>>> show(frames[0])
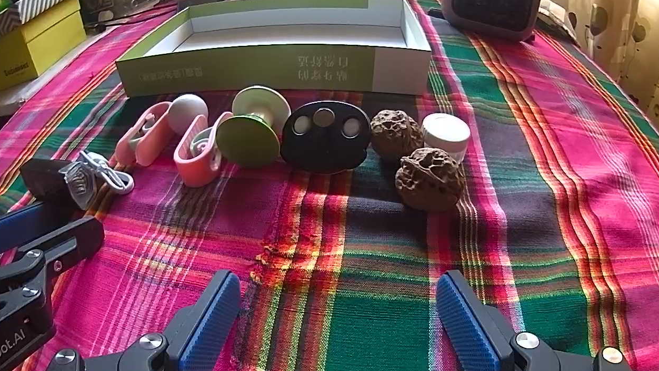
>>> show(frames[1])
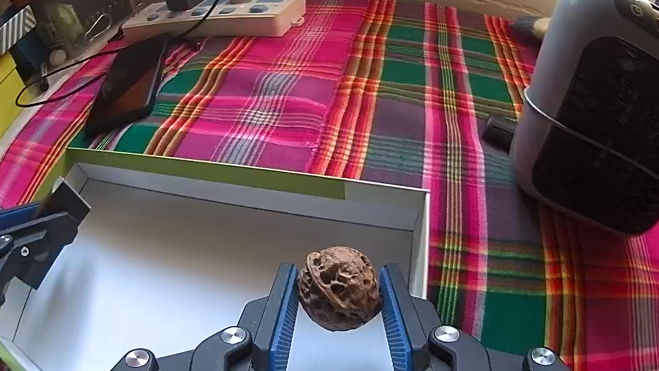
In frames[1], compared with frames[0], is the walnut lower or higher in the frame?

lower

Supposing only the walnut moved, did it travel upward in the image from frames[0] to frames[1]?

no

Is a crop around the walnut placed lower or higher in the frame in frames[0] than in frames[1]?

higher

